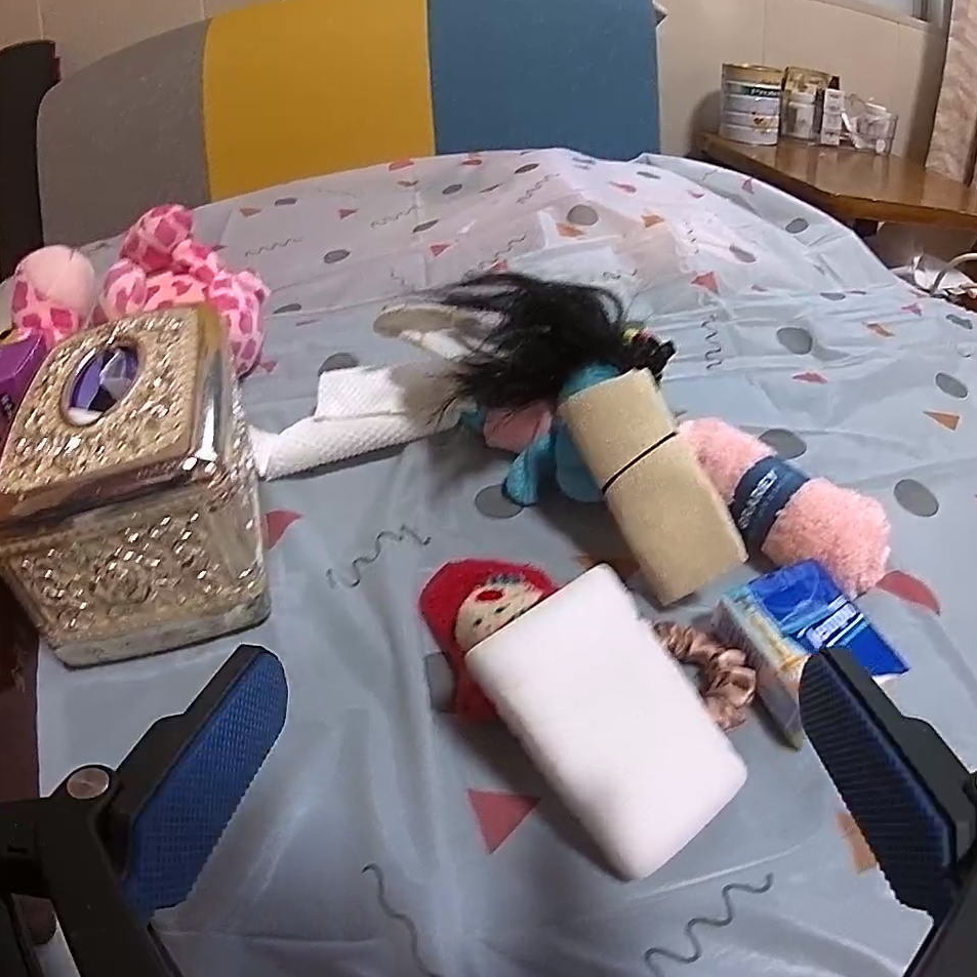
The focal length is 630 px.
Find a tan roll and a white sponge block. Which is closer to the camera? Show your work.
Tan roll: at (655, 501), depth ≈ 27.3 cm
White sponge block: at (609, 732), depth ≈ 18.8 cm
Comparison: 18.8 < 27.3
Closer: white sponge block
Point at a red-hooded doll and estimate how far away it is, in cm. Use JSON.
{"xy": [481, 609], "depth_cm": 23.7}
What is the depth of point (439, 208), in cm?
68.9
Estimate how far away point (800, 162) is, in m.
0.982
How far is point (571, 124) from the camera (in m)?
0.907
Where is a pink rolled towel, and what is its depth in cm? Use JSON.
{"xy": [804, 506], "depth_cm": 28.0}
